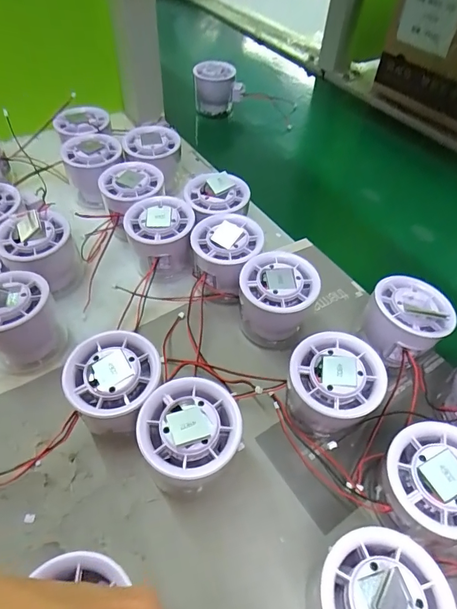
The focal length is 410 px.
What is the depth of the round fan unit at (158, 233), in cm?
35.8
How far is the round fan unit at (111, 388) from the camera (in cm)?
27.0
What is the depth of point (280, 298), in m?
0.292
